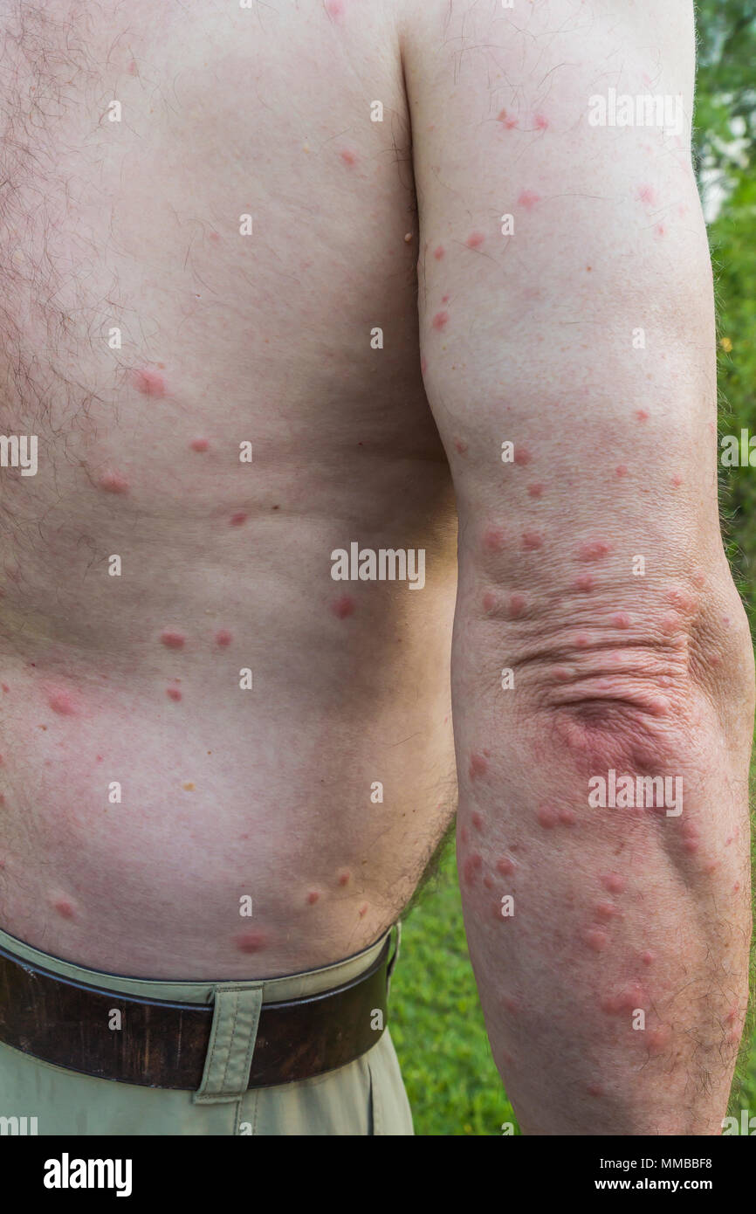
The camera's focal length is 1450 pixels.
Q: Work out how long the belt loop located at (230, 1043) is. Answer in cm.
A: I make the belt loop located at (230, 1043) about 6.3 cm.
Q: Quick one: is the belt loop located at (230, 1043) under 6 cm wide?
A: Yes.
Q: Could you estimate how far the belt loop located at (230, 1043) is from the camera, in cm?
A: I'd estimate 73.6 cm.
